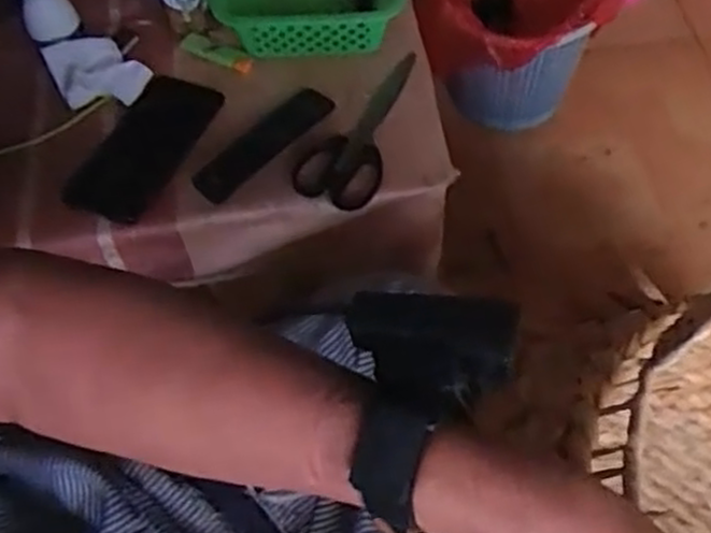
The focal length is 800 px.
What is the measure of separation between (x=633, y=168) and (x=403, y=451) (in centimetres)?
102.6

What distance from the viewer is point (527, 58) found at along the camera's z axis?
1099 millimetres

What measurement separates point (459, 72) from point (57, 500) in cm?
89.1

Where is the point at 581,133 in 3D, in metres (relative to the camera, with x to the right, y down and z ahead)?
(0.354, -0.208, 1.241)

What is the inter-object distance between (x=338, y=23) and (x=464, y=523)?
0.543m

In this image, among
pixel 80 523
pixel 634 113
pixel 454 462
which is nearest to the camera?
pixel 454 462

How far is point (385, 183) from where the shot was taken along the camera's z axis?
691 millimetres

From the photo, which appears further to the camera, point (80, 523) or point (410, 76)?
point (410, 76)

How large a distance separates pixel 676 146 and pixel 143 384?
1.058 m

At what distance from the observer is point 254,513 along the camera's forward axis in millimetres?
524

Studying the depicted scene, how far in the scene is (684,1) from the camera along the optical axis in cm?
135.3

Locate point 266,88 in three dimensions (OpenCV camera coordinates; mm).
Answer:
(-85, -170, 759)

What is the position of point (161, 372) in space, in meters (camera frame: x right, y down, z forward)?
(-0.078, 0.043, 0.325)

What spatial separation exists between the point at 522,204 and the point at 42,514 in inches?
36.32

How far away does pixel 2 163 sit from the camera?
71.9 cm

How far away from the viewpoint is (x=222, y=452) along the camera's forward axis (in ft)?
1.093

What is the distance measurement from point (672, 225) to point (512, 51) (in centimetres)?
35.6

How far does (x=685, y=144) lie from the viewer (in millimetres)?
1184

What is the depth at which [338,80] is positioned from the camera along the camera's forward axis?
0.759m

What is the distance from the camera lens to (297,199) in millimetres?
689

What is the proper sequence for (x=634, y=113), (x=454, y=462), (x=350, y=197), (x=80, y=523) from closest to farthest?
1. (x=454, y=462)
2. (x=80, y=523)
3. (x=350, y=197)
4. (x=634, y=113)

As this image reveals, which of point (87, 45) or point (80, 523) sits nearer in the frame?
point (80, 523)
